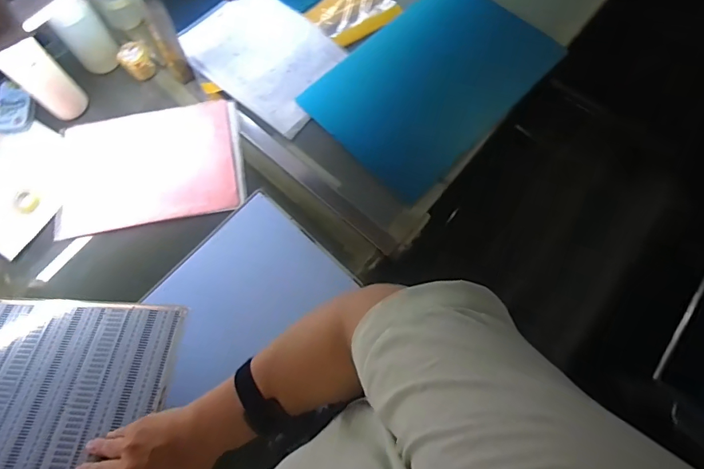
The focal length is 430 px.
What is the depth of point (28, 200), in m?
0.714
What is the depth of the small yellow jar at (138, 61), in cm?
81.4
